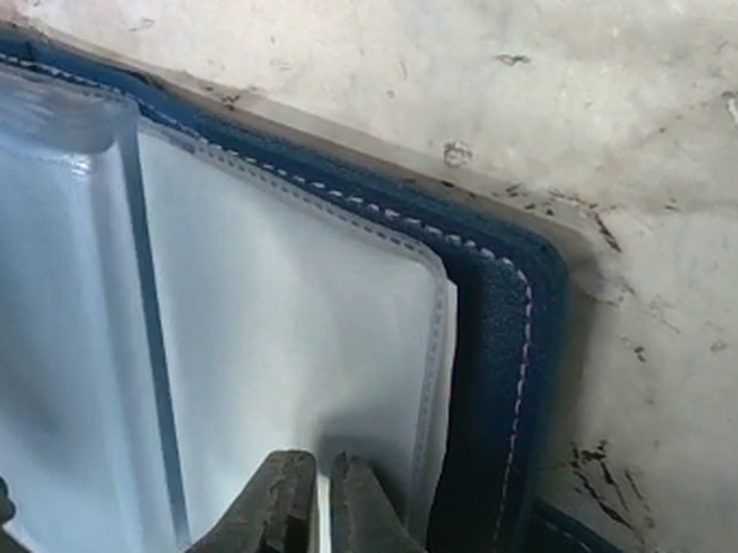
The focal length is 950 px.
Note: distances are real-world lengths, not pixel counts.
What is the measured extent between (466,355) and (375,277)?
1.6 cm

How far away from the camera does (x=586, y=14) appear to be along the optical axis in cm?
9.8

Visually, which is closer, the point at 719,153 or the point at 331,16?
the point at 719,153

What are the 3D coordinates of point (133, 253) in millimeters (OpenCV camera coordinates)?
(-39, -4, 157)

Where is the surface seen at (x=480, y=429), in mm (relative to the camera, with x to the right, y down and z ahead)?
(15, 21, 125)

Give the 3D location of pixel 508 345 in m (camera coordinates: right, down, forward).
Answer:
(0.017, 0.009, 0.116)

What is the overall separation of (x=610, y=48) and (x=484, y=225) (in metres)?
0.025

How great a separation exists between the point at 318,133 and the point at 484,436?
0.046 meters

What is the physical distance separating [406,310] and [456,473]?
0.026 meters

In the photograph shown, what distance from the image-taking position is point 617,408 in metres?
0.115

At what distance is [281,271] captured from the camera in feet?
0.448

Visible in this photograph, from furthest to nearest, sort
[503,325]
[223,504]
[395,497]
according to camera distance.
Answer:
1. [223,504]
2. [395,497]
3. [503,325]

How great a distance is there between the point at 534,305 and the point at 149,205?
68 millimetres

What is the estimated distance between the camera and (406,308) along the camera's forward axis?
12.4 cm

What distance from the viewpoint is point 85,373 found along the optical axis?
0.172m

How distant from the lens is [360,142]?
0.409 feet

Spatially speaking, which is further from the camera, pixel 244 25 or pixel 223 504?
pixel 223 504

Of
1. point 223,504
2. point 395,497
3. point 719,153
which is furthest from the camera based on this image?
point 223,504

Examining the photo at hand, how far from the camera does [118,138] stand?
0.146 m

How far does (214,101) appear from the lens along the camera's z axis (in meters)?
0.140

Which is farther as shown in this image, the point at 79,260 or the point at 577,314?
the point at 79,260

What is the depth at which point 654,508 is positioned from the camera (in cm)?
11.8
